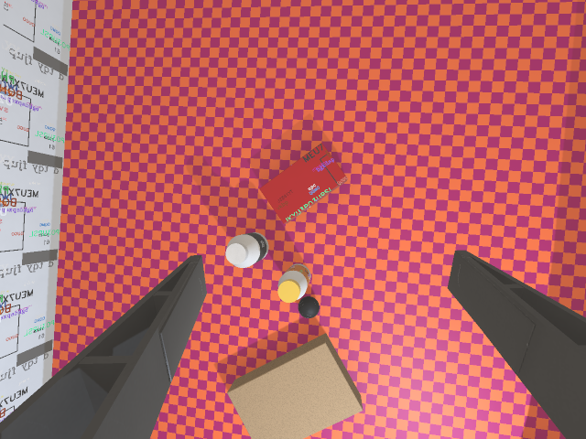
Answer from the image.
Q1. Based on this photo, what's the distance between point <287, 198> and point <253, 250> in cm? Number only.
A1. 10.1

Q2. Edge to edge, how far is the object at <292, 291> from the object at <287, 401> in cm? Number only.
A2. 8.6

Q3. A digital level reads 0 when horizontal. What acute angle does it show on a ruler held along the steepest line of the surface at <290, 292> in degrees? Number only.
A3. 0

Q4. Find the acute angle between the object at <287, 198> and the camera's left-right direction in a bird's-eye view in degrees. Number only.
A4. 35

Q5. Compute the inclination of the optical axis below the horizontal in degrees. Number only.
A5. 82

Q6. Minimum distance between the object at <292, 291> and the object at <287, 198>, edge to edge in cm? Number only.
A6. 7.1

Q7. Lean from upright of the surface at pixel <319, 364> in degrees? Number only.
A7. 90

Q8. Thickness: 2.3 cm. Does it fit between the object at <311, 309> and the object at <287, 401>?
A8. Yep

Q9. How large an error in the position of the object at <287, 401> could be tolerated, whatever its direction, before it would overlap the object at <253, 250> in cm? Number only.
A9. 16.3

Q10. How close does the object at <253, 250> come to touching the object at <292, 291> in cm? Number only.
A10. 4.5

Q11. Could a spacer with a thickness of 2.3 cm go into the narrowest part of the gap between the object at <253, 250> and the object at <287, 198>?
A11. Yep

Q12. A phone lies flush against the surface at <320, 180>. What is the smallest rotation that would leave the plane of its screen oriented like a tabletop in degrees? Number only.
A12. 0

